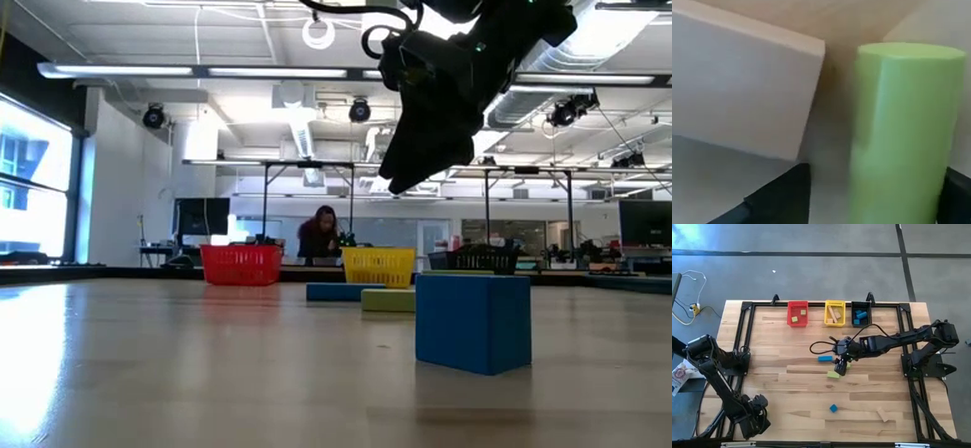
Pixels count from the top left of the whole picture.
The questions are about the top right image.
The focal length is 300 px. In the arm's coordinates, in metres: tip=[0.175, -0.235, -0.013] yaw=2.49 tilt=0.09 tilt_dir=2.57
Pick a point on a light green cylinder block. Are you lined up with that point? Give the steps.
Light green cylinder block: at (907, 151)
Where the gripper would land: (875, 179)
Gap right in the picture ~ 0.004 m
Gap up in the picture ~ 0.022 m
Picture right, in the arm's axes = (cos(yaw), sin(yaw)) = (cos(2.49), sin(2.49)) = (-0.795, 0.606)
Picture up, in the arm's axes = (-sin(yaw), cos(yaw)) = (-0.606, -0.795)
Move = gap right * picture right + gap up * picture up = 0.004 * (-0.795, 0.606) + 0.022 * (-0.606, -0.795) = (-0.017, -0.015) m
Target = tip + move = (0.175, -0.235) + (-0.017, -0.015) = (0.158, -0.250) m
Distance to move = sqrt((-0.017)**2 + (-0.015)**2) = 0.023 m
Lined up (within 0.02 m)? 0.023 >= 0.02, so no
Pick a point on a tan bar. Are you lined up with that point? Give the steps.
Tan bar: at (677, 77)
Where the gripper would land: (875, 179)
Gap right in the picture ~ -0.054 m
Gap up in the picture ~ 0.042 m
Picture right, in the arm's axes = (cos(yaw), sin(yaw)) = (cos(2.49), sin(2.49)) = (-0.795, 0.606)
Picture up, in the arm's axes = (-sin(yaw), cos(yaw)) = (-0.606, -0.795)
Move = gap right * picture right + gap up * picture up = -0.054 * (-0.795, 0.606) + 0.042 * (-0.606, -0.795) = (0.017, -0.066) m
Target = tip + move = (0.175, -0.235) + (0.017, -0.066) = (0.192, -0.301) m
Distance to move = sqrt(0.017**2 + (-0.066)**2) = 0.068 m
Lined up (within 0.02 m)? 0.068 >= 0.02, so no
